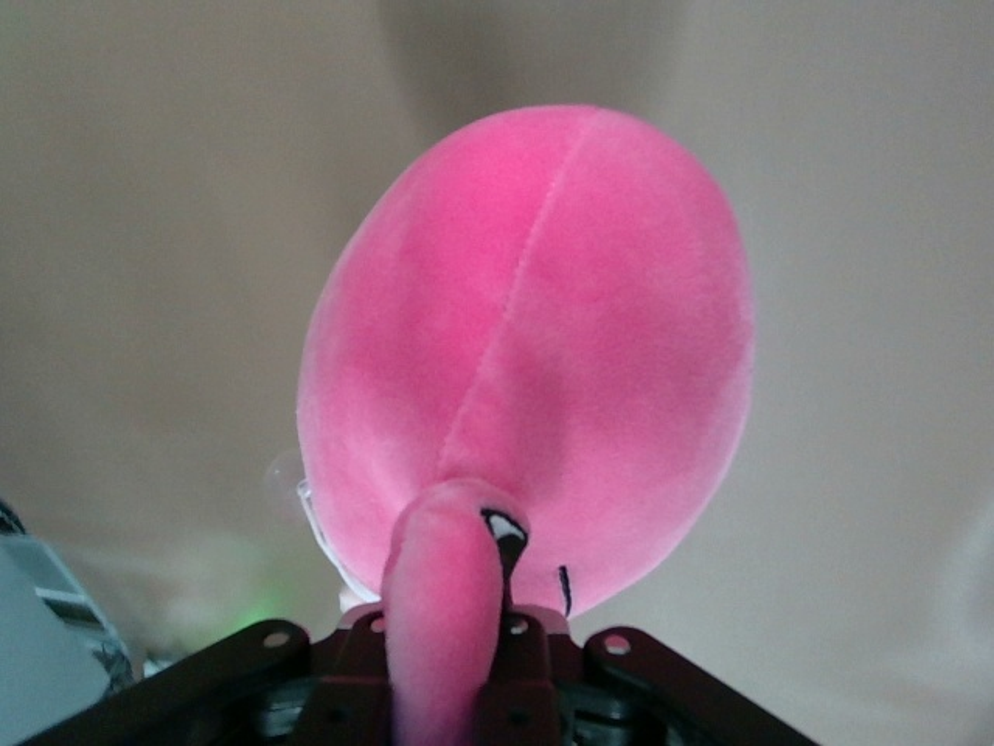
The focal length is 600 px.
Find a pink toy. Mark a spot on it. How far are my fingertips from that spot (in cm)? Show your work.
Where the fingertips would meet: at (463, 607), depth ≈ 16.4 cm
Pink toy: at (530, 348), depth ≈ 14.9 cm
Ahead = object depth − fingertip depth = 14.9 − 16.4 = -1.5 cm
Right of the fingertips ≈ 1.7 cm
Down from the fingertips ≈ -7.0 cm
Straight-line distance = √(ahead² + right² + down²) = √((-1.5)² + 1.7² + (-7.0)²) = 7.4 cm
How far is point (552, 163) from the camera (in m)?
0.162
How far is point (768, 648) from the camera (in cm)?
61.7
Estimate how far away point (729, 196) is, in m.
0.364
